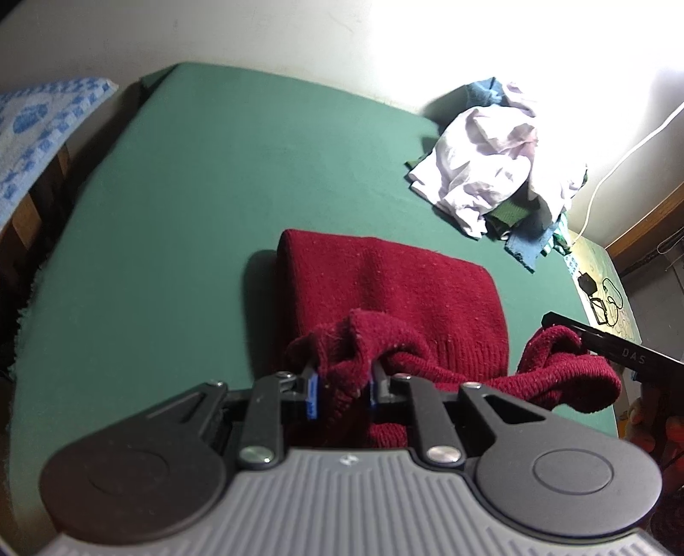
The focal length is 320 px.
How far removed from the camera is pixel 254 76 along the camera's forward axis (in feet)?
1.49

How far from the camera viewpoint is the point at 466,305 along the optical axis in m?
0.31

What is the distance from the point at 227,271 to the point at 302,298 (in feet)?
0.27

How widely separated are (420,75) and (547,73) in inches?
12.24

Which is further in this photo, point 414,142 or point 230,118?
point 414,142

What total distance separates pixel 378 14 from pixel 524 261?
49.7 cm

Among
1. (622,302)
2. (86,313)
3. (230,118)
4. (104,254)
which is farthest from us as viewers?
(622,302)

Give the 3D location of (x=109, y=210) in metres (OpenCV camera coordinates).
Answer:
(-0.241, -0.074, 0.240)

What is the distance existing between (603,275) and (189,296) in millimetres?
1320

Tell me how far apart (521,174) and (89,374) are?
56.3 centimetres

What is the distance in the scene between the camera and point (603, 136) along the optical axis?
0.65 m

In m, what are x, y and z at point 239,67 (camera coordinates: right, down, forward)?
(-0.211, -0.397, 0.456)

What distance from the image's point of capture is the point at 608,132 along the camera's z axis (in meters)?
0.64

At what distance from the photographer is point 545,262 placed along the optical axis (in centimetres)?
51.6

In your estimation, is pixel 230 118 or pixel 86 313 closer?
pixel 86 313

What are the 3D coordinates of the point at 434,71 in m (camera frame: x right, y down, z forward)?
(0.159, -0.427, 0.520)

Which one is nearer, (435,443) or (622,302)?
(435,443)

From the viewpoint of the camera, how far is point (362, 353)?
0.413 feet

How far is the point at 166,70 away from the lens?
0.41 meters

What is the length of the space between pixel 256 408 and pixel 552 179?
537 mm

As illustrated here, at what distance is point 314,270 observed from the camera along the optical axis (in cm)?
25.1

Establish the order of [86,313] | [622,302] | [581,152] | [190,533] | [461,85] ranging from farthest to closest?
[622,302] → [461,85] → [581,152] → [86,313] → [190,533]

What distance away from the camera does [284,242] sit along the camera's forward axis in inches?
10.29
